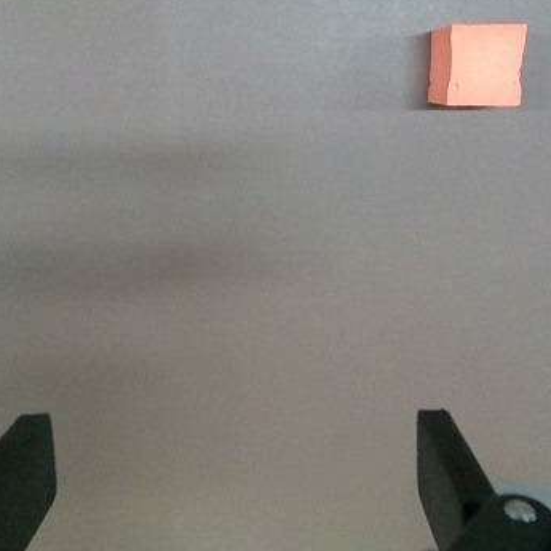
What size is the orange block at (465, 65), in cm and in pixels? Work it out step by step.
Physical span ~ 7.0 cm
Edges: (432, 65), (521, 65)
Apparent span = 521 - 432 = 89 px
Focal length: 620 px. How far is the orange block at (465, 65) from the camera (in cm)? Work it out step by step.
Depth = focal length * physical span / apparent span = 620 * 7.0 / 89 = 48.8 cm
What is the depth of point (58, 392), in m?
0.597
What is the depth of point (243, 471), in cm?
61.5
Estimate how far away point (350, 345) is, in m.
0.586
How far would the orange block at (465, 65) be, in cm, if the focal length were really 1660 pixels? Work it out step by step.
Depth = focal length * physical span / apparent span = 1660 * 7.0 / 89 = 130.6 cm
